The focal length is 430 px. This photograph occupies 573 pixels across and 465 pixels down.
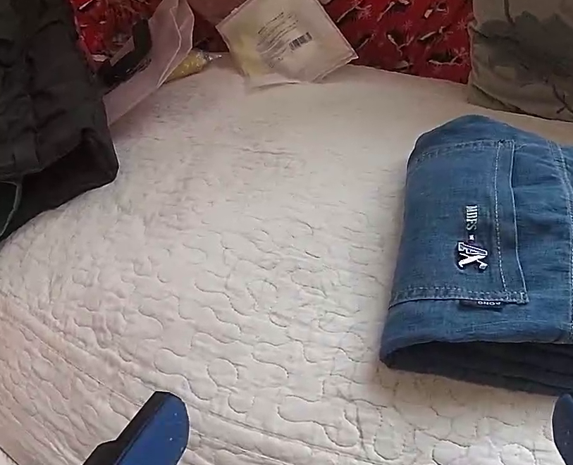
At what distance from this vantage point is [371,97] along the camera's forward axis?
1.664 ft

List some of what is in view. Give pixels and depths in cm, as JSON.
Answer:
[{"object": "white quilt", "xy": [250, 263], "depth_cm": 32.5}]

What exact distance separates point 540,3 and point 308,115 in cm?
29.5

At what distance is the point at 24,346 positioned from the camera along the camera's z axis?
1.061 feet

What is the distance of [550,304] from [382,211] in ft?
0.55

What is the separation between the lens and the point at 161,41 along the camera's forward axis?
1.950 ft

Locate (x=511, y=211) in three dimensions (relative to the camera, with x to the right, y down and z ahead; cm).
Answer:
(13.9, -1.5, 24.5)

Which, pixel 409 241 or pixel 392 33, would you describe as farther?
pixel 392 33

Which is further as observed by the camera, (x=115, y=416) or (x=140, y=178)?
(x=140, y=178)

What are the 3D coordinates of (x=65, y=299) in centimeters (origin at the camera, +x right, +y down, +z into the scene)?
(-19.3, 5.2, 33.9)

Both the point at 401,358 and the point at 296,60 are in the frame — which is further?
the point at 296,60

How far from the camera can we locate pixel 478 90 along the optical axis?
485mm

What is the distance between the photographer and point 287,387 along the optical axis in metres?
0.25

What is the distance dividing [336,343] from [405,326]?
5.3 centimetres

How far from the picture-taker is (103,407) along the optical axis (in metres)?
0.28

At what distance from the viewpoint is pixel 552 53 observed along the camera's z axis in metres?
0.41

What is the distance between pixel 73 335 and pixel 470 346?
292 millimetres

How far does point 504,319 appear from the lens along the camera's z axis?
0.671 feet
